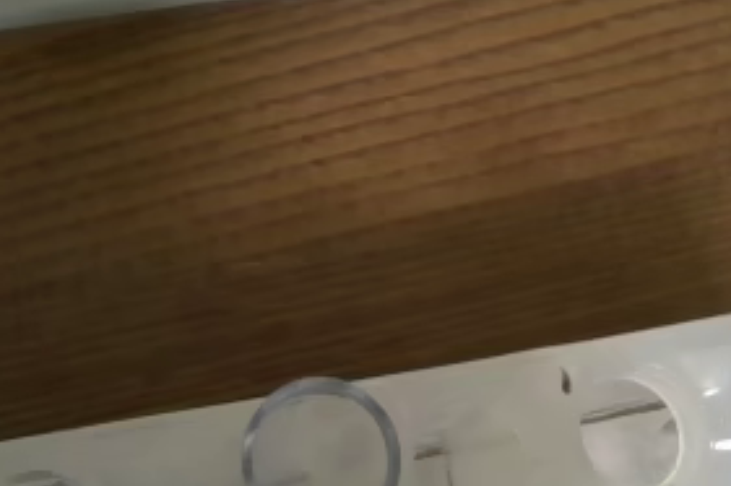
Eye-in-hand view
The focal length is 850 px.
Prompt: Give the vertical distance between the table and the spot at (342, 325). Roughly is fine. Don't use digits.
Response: zero millimetres

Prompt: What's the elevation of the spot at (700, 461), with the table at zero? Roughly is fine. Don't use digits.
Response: eighty-seven millimetres

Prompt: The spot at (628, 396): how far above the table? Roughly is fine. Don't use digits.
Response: eighty-eight millimetres

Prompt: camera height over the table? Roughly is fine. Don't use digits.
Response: two hundred thirteen millimetres

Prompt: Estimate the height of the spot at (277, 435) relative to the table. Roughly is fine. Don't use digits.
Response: eighty-eight millimetres

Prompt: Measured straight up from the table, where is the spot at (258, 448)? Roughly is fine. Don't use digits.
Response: eighty-seven millimetres

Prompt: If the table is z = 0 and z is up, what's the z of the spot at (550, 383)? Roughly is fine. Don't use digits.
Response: eighty-eight millimetres

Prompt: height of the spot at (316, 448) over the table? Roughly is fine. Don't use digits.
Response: eighty-seven millimetres

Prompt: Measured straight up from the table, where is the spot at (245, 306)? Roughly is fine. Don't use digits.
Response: zero millimetres

